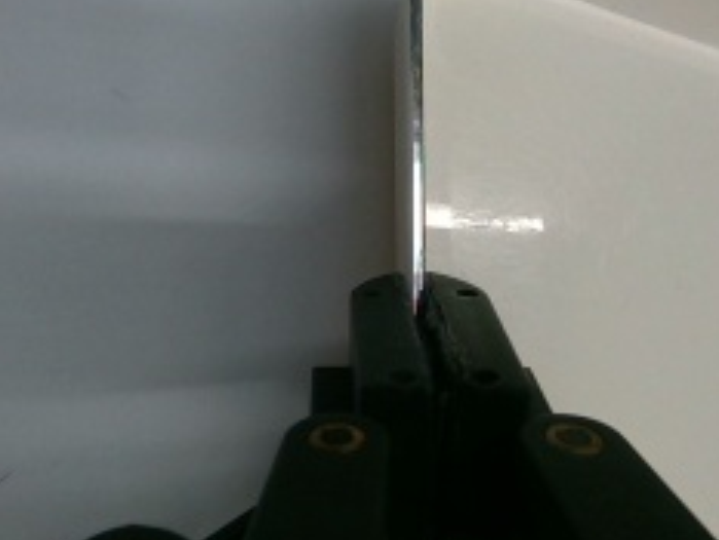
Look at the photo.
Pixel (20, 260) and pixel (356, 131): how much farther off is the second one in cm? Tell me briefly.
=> From the viewpoint, pixel (356, 131) is farther than pixel (20, 260) by approximately 3.2 cm.
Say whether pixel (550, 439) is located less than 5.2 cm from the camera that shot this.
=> no
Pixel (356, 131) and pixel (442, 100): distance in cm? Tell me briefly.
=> The estimated distance from pixel (442, 100) to pixel (356, 131) is 2.0 cm.
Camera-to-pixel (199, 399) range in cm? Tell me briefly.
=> Pixel (199, 399) has a depth from the camera of 12.0 cm.
